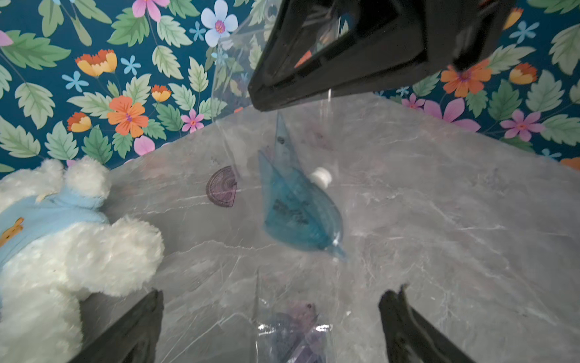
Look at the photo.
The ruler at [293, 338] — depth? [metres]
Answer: approx. 0.247 metres
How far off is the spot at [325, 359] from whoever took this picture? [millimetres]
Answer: approx. 235 millimetres
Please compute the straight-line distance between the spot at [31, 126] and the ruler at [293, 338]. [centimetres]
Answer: approx. 52.4 centimetres
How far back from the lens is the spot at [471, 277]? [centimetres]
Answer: approx. 28.9 centimetres
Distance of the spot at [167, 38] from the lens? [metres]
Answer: approx. 0.424 metres
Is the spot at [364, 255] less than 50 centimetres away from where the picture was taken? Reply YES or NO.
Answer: YES
